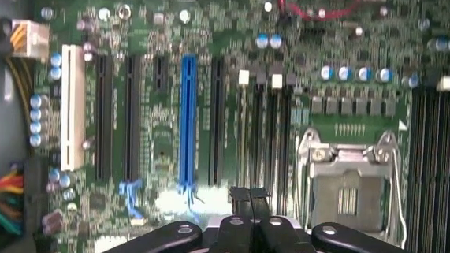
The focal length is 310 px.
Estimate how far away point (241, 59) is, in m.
0.22
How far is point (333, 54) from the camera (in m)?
0.22
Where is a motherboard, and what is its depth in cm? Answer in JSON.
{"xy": [176, 101], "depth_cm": 22.6}
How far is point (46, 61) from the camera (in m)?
0.23
